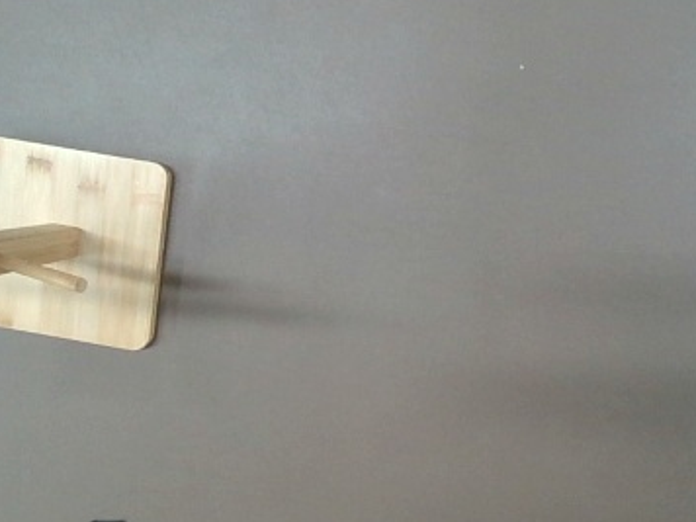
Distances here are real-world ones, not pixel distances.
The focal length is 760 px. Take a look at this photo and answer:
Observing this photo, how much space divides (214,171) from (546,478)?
38.0 cm

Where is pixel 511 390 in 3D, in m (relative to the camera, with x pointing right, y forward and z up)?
(0.138, 0.626, -0.108)

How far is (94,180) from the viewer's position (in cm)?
64.3

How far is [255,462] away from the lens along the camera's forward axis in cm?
65.9

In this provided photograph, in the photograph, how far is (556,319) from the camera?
0.616 meters

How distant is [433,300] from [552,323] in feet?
0.330

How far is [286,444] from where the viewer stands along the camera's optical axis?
0.654 m

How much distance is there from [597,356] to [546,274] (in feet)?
0.266

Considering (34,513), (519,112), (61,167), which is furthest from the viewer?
(34,513)

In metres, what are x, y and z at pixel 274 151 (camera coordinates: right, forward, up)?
(-0.059, 0.630, 0.089)

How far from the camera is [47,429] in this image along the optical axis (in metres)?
0.678

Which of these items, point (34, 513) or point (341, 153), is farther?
point (34, 513)

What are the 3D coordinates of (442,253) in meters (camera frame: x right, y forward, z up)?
(0.079, 0.622, 0.006)

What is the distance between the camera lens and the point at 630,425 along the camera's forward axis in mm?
617

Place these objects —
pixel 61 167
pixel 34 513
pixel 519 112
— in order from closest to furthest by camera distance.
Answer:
pixel 519 112 < pixel 61 167 < pixel 34 513

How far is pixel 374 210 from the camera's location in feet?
2.051

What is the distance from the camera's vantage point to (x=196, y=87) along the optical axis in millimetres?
632

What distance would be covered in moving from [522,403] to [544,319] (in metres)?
0.074

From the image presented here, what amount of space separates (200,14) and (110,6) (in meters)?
0.074

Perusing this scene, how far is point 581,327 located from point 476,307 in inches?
3.50

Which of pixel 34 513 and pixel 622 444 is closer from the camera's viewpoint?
pixel 622 444

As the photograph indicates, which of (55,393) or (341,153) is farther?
(55,393)

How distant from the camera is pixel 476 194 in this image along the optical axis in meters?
0.614
